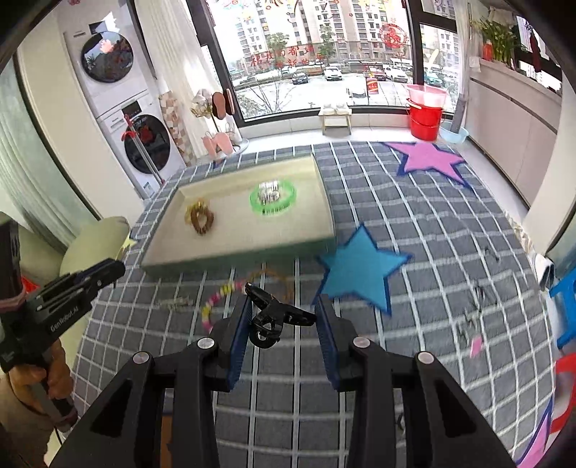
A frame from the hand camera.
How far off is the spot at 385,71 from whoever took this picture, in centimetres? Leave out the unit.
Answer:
132.2
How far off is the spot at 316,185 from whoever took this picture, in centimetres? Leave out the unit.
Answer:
36.6
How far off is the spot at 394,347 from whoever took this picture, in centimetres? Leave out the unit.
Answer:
18.3
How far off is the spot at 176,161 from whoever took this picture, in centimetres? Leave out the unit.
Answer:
169.8
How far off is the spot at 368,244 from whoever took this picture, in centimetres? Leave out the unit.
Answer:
27.0
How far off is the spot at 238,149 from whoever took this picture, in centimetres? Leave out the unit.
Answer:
183.7
